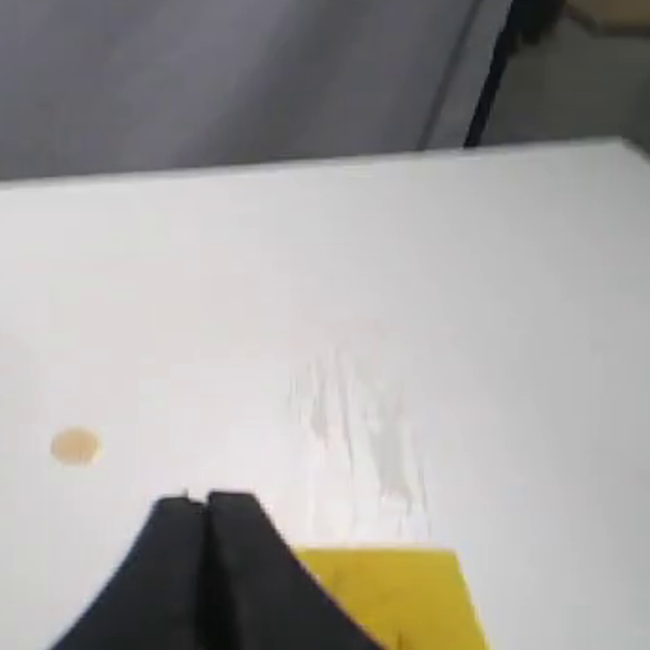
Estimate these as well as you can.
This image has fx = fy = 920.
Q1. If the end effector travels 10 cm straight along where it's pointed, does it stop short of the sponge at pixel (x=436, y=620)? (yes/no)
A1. yes

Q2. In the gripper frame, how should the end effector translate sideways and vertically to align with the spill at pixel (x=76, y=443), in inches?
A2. left 2.9 in, then down 6.7 in

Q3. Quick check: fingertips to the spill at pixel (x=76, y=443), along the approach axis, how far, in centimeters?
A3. 39.1 cm

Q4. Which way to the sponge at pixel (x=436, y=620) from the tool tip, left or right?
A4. right

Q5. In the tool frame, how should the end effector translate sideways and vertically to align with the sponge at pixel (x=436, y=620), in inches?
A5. right 4.1 in, then down 7.2 in

